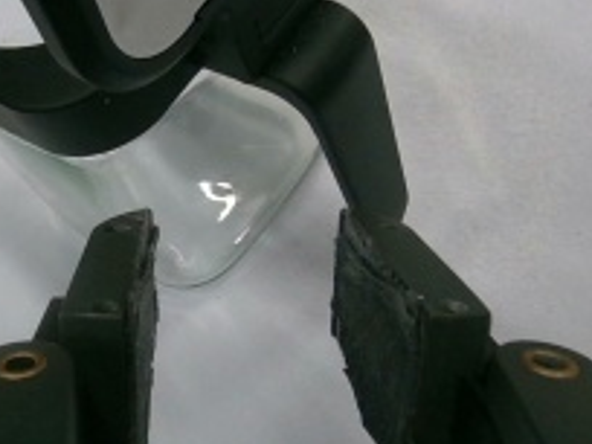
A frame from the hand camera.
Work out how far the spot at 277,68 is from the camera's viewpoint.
Roughly 4.0 inches
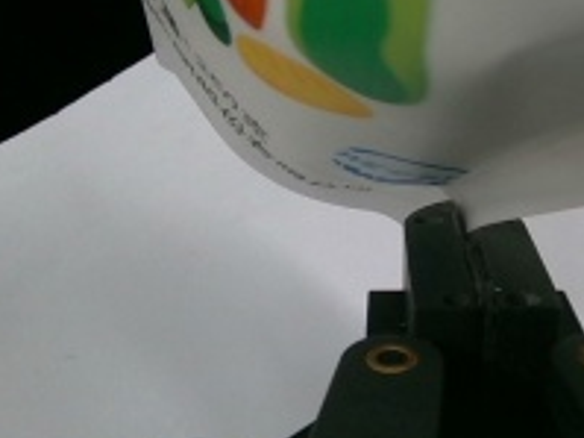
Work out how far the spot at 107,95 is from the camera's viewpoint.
Roughly 14.6 inches
